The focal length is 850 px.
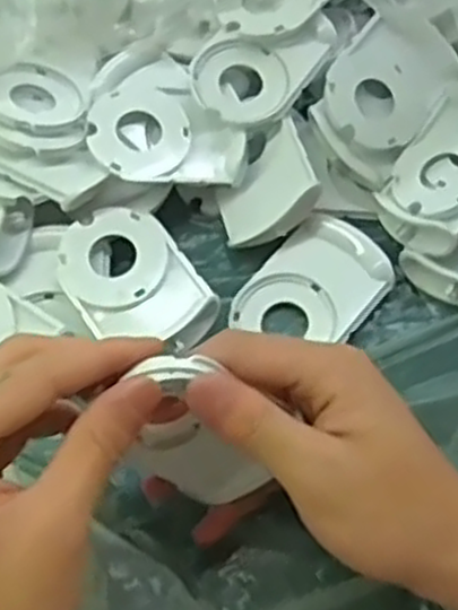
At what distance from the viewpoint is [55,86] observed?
455 millimetres

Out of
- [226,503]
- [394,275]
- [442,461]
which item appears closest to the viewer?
[442,461]

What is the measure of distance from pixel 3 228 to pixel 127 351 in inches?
6.46

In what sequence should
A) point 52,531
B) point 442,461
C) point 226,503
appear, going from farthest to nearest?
point 226,503, point 442,461, point 52,531

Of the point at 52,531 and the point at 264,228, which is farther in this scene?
the point at 264,228

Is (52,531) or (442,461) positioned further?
(442,461)

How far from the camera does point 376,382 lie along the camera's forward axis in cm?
31.5

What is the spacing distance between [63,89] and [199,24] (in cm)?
8.7

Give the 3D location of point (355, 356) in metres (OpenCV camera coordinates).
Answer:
(0.047, 0.019, 0.318)

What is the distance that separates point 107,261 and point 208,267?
0.052m

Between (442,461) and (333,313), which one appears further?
(333,313)

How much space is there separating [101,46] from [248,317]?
0.186m

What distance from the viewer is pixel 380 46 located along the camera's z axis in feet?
1.452

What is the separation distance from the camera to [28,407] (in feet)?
0.922

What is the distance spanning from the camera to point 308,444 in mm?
297

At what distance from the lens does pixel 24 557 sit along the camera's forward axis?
0.267 meters

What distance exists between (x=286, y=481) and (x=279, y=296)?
14.1cm

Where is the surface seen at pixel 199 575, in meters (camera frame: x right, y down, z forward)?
(-0.011, 0.109, 0.364)

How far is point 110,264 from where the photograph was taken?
17.29 inches

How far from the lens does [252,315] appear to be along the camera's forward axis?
0.426 metres

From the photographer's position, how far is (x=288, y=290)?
1.401 ft

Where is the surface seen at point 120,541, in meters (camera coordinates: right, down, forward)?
(-0.044, 0.096, 0.365)

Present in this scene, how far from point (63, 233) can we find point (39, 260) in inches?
0.76
